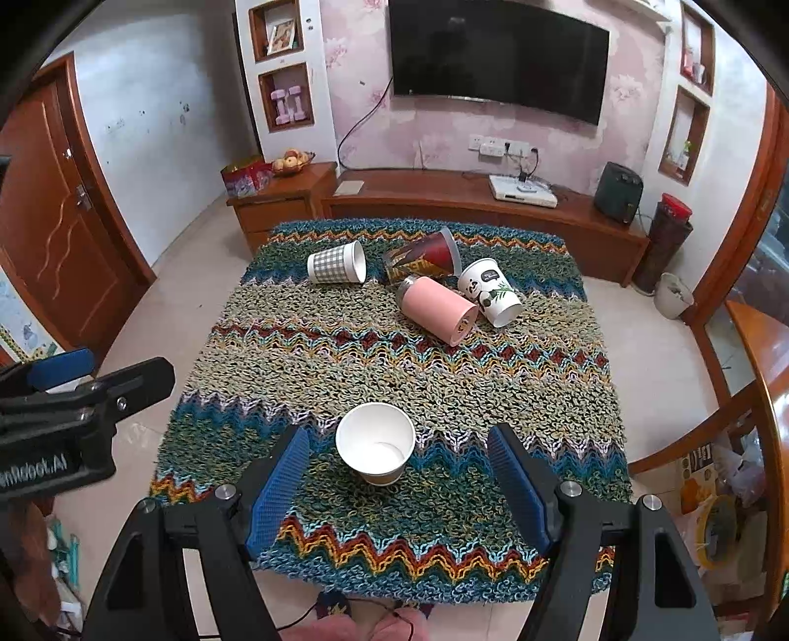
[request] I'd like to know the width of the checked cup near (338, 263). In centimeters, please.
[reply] About 6.1 cm
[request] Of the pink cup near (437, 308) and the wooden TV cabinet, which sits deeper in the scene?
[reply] The wooden TV cabinet
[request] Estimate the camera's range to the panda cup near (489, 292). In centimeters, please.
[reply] About 40.4 cm
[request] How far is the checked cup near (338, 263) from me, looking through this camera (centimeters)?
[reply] About 45.9 cm
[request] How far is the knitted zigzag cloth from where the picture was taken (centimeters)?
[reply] About 40.7 cm
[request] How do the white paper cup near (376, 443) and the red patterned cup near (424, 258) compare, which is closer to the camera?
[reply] The white paper cup
